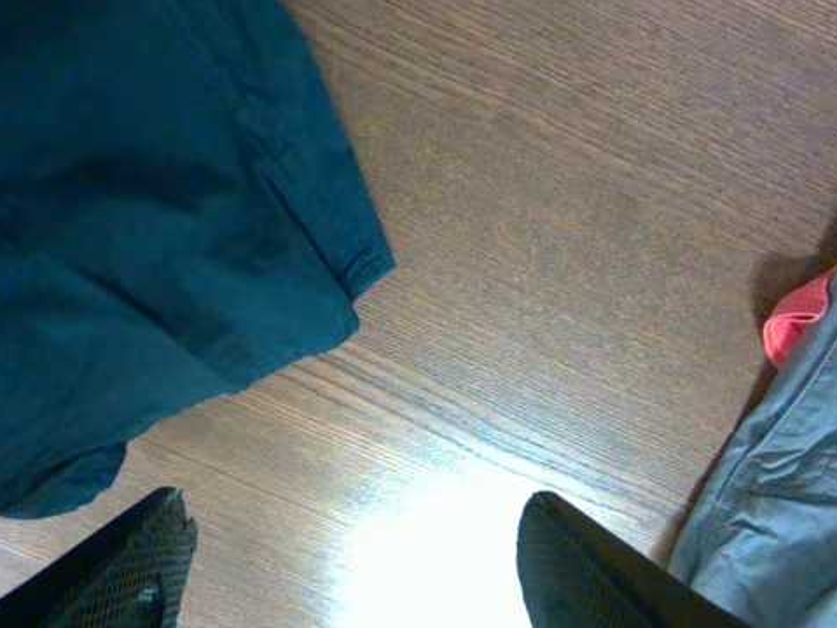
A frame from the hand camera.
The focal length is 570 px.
how far till the fingertips are even with the red garment near (802, 307)
A: 8 inches
B: 5 inches
C: 4 inches
Answer:
A
Give the horizontal offset in the image from the fingertips to the red garment near (802, 307).
A: left: 9 inches
B: right: 9 inches
Answer:
B
